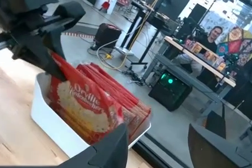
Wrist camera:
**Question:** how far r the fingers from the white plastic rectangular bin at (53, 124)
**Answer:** 24.6cm.

